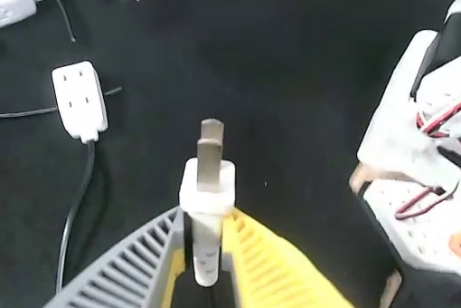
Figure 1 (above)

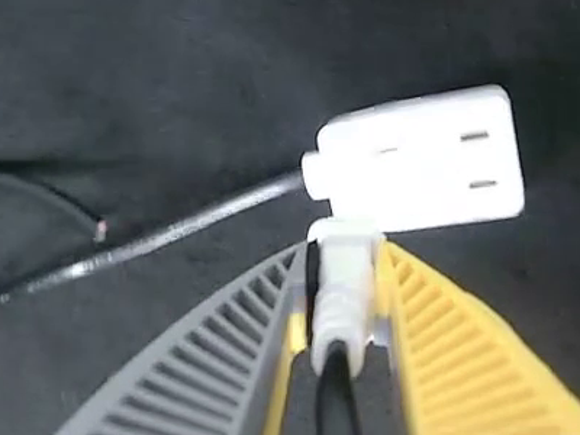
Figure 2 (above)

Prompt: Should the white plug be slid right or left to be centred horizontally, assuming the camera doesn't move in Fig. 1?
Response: right

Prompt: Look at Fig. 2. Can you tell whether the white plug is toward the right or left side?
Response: right

